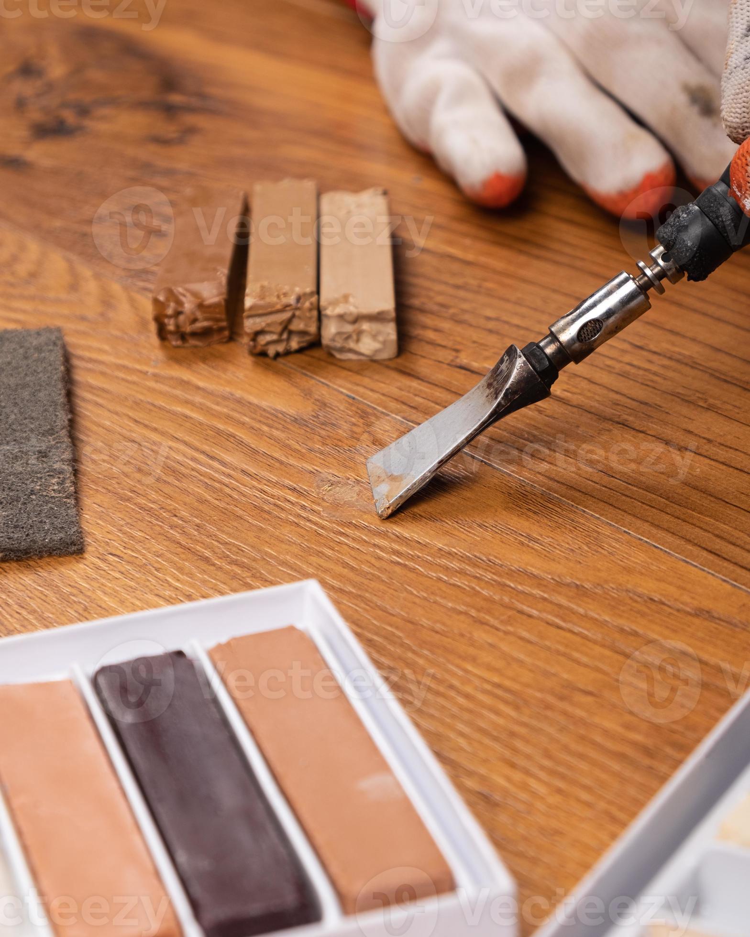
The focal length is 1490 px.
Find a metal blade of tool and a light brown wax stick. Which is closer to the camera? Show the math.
Metal blade of tool: at (452, 431), depth ~ 23.0 cm
Light brown wax stick: at (332, 771), depth ~ 18.9 cm
Compare the depths: 18.9 < 23.0
Closer: light brown wax stick
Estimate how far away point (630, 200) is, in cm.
28.5
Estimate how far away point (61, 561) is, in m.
0.225
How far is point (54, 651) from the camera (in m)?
0.202
